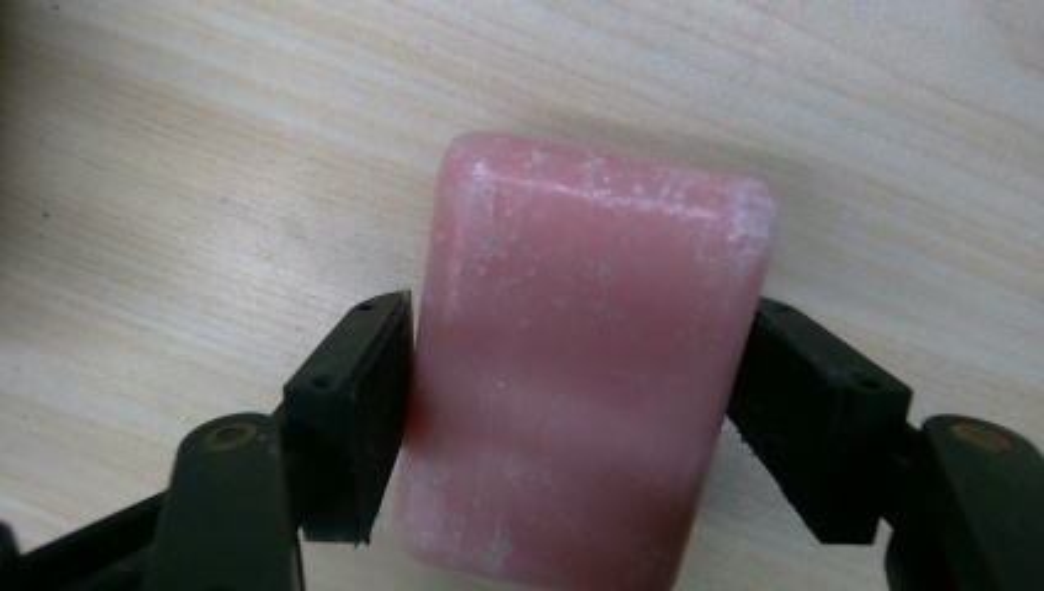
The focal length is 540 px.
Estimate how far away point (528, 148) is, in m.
0.070
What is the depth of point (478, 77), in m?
0.103
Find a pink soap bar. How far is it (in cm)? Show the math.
Pixel: (599, 254)
Opposite edges: (420, 341), (727, 397)
Size in the image = √((727 − 420)² + (397 − 341)²) = 312 px
Physical size ≈ 4.4 cm
Distance from the camera = focal length × physical size / size in the image = 540 × 4.4 / 312 = 7.6 cm
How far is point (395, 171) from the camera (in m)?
0.108
